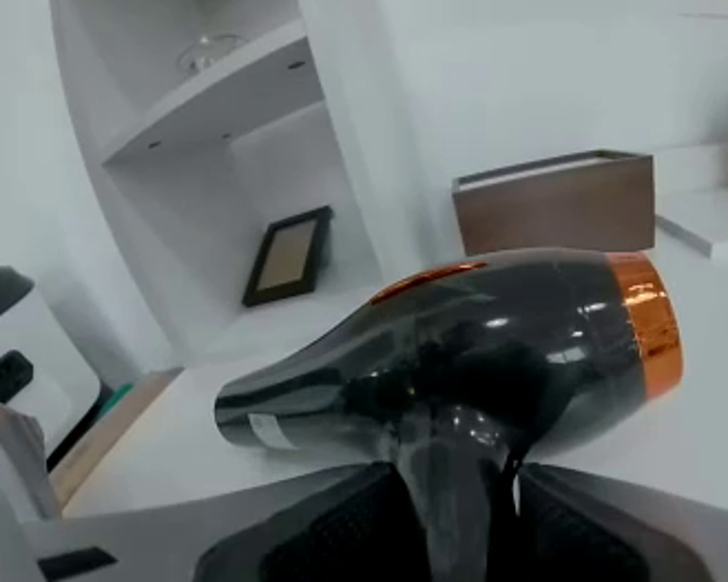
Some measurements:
The handle near <456, 538> is less than 2 inches from camera, true? (Y/N)
N
What's the depth of the surface at <470, 501> in this frame?
Depth: 3.4 inches.
Need the farther of the surface at <352, 211> and the surface at <313, 295> from the camera.
Farther: the surface at <352, 211>
please estimate depth for the surface at <658, 67>
Estimated at 11.6 inches.
depth from camera for the surface at <600, 499>
It's 2.4 inches away.
Find out if the surface at <350, 98> is farther than 20 inches from the camera
(Y/N)
N
What's the camera's distance to the surface at <215, 359>?
About 15.2 inches.
